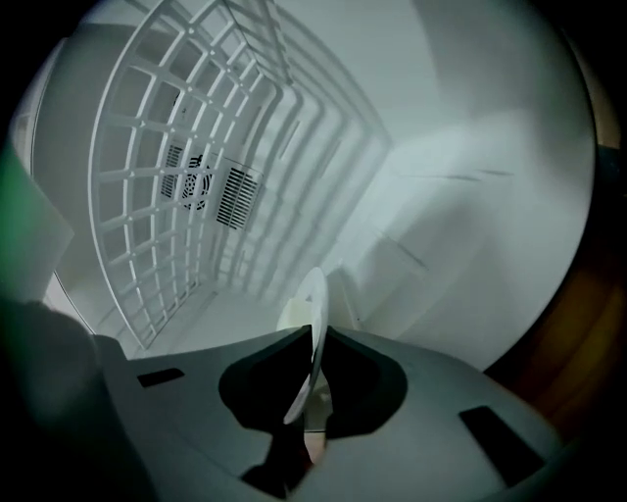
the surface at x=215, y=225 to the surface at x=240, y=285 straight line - 126 millimetres
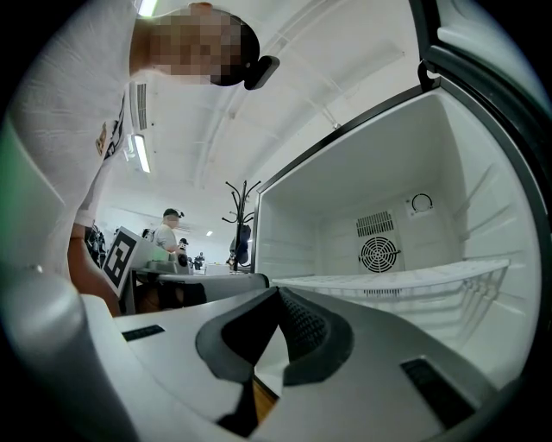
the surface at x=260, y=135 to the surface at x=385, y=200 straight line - 3032 millimetres
